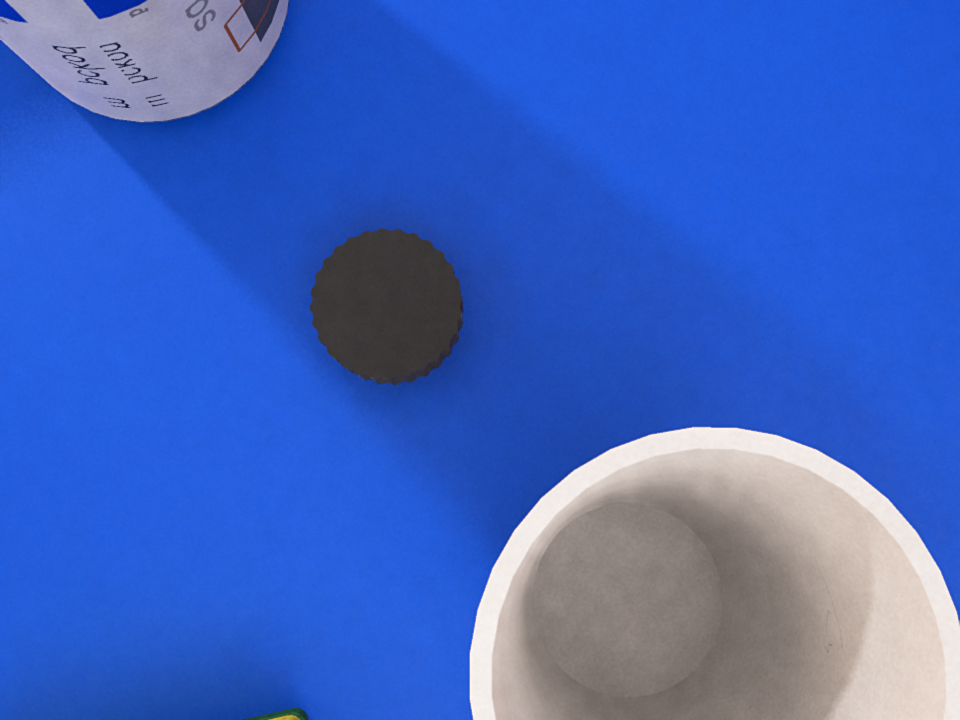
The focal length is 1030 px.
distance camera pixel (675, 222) around 0.243 metres
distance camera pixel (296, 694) around 0.231 metres
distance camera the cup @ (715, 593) around 0.230 metres
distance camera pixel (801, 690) around 0.183 metres
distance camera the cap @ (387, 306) around 0.225 metres
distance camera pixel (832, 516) around 0.158 metres
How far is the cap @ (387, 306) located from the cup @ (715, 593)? around 0.097 metres
